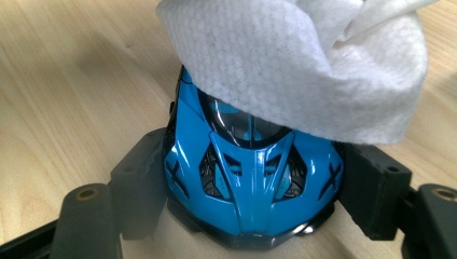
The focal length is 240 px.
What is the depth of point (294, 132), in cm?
7.7
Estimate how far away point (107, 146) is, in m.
0.113
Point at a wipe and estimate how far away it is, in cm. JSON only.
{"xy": [315, 63], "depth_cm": 7.0}
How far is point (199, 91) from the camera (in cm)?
8.3
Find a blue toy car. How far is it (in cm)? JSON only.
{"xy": [254, 173], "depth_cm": 7.2}
